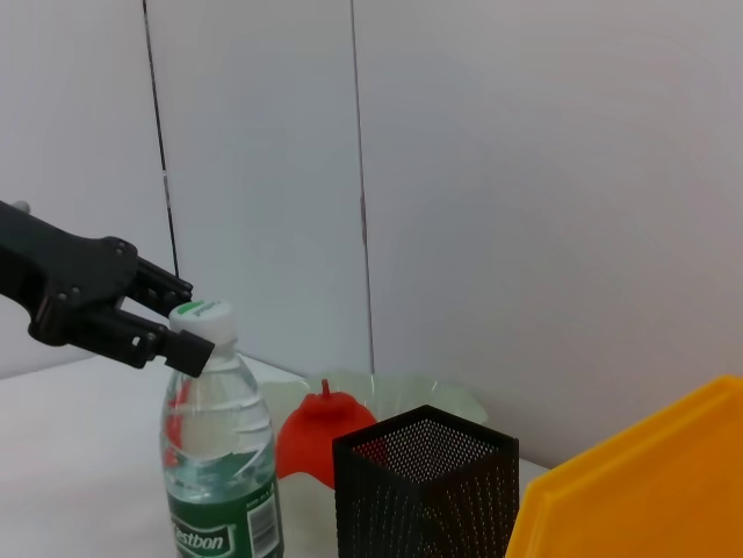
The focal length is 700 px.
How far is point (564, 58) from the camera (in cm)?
50.0
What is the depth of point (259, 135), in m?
0.790
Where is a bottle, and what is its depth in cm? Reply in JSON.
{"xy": [217, 435], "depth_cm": 37.3}
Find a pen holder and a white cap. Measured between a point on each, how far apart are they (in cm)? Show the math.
Pen holder: at (457, 512), depth ≈ 34.3 cm
White cap: at (202, 322), depth ≈ 37.0 cm
Offset in the image plane ≈ 15.9 cm
Depth offset = 37.0 - 34.3 = 2.7 cm
Straight-line distance = sqrt(offset in the image plane^2 + depth offset^2) = sqrt(15.9^2 + 2.7^2) = 16.1 cm
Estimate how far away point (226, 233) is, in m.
0.884
